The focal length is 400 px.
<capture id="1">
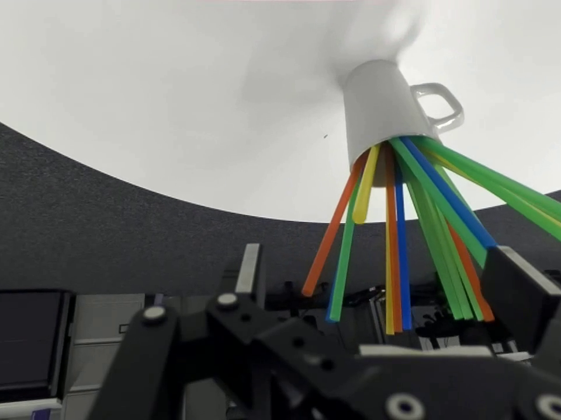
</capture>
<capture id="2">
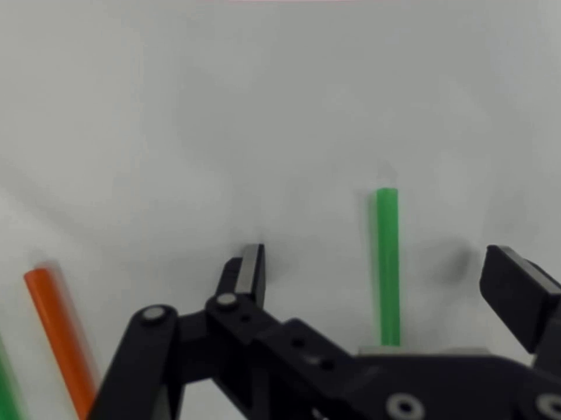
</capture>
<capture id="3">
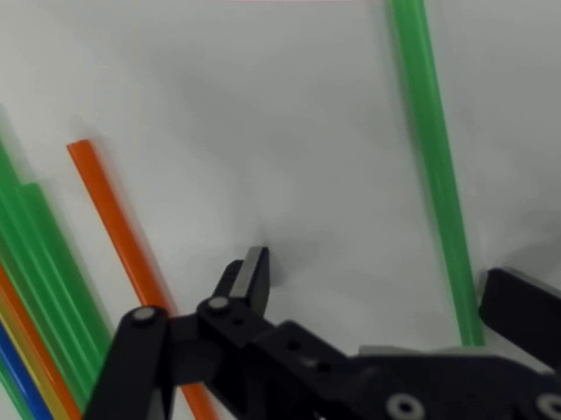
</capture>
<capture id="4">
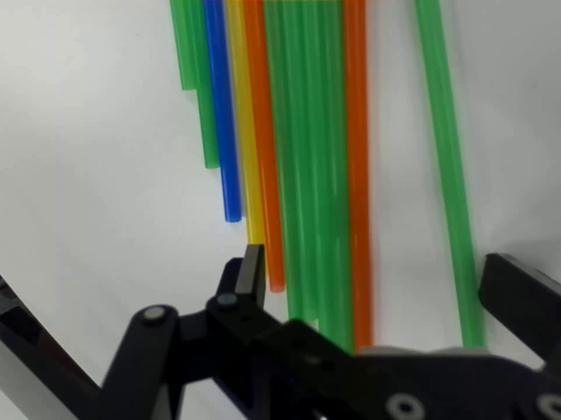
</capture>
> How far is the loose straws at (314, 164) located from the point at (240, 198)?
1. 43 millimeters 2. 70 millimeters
1
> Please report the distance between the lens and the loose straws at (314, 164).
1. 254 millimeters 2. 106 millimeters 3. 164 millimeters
3
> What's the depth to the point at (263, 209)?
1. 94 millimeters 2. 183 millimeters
2
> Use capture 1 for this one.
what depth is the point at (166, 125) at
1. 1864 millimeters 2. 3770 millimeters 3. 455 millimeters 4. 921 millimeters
3
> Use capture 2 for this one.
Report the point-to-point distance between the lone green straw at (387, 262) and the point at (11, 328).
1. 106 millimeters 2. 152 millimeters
2
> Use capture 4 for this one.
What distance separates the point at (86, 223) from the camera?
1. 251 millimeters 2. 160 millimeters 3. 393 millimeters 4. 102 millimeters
1
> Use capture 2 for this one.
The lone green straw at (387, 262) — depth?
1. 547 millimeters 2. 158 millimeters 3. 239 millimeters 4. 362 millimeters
2
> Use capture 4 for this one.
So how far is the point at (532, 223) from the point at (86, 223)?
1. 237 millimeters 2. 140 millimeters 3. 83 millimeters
1
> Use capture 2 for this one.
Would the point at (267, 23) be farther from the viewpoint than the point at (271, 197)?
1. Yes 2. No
2
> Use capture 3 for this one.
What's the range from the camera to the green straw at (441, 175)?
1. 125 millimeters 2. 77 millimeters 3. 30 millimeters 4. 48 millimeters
1
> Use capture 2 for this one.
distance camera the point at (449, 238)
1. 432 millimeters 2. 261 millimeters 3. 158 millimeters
3
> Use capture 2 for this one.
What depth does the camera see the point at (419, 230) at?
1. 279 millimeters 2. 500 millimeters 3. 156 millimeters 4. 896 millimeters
3
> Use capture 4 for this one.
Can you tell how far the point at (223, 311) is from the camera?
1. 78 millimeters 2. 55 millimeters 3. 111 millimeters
3
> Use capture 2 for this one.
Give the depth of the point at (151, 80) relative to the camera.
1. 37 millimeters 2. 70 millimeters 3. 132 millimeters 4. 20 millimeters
3
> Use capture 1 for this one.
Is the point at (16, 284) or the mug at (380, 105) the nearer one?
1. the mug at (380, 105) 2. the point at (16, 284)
1
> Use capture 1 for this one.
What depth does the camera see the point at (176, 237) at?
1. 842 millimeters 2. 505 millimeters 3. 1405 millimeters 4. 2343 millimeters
4
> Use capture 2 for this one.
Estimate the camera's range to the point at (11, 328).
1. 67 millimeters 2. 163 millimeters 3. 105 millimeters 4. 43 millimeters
2
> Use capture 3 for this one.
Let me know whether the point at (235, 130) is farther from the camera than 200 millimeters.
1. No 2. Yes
1
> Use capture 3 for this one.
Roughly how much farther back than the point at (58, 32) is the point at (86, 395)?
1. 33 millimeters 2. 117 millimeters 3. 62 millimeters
3
